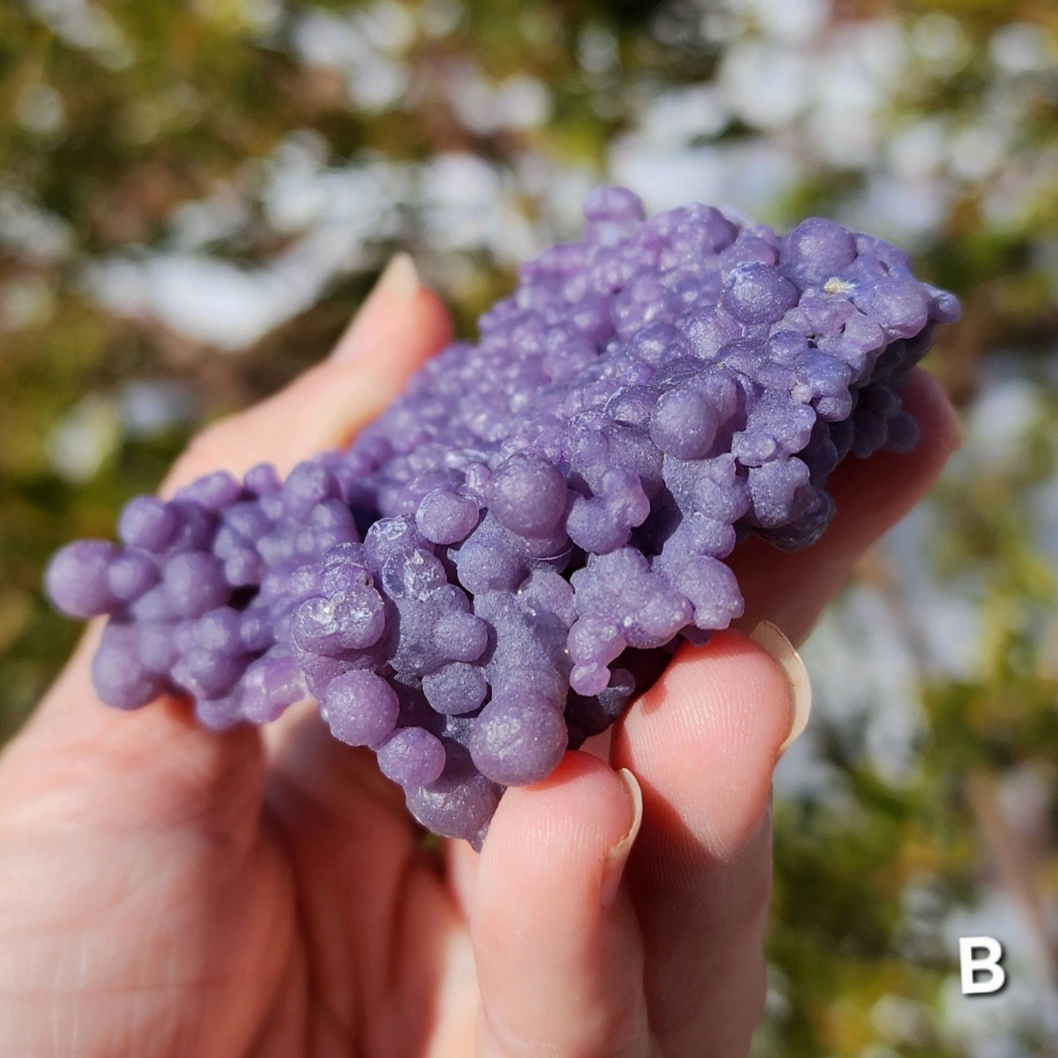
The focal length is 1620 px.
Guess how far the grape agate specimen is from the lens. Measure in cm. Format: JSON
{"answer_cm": 13.6}
